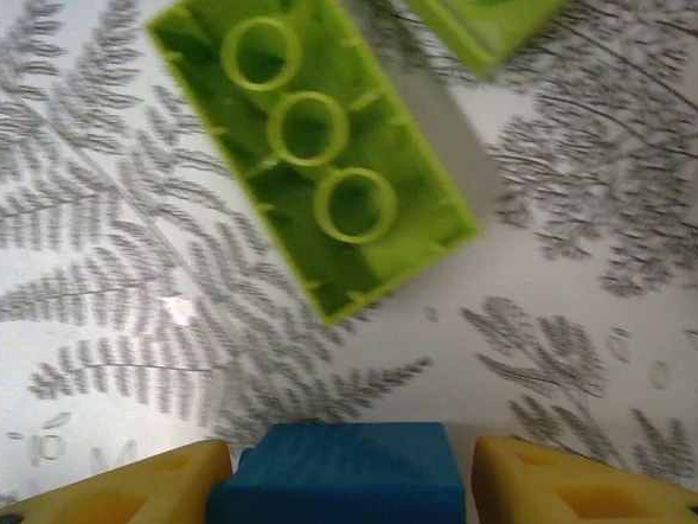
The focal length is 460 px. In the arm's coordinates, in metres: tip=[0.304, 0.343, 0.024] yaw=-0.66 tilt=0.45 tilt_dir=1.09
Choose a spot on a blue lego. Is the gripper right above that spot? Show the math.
Blue lego: pixel (339, 503)
Spot straight below the gripper: (353, 460)
Gap right in the picture ≈ -0.001 m
Gap up in the picture ≈ 0.000 m
Picture right, in the arm's axes = (cos(yaw), sin(yaw)) = (cos(-0.66), sin(-0.66)) = (0.790, -0.613)
Picture up, in the arm's axes = (-sin(yaw), cos(yaw)) = (0.613, 0.790)
Move = gap right × picture right + gap up × picture up = -0.001 × (0.790, -0.613) + 0.000 × (0.613, 0.790) = (-0.001, 0.001) m
Target = tip + move = (0.304, 0.343) + (-0.001, 0.001) = (0.303, 0.344) m
Length of the move = √((-0.001)² + 0.001²) = 0.001 m
Lined up (within 0.02 m)? 0.001 < 0.02, so yes
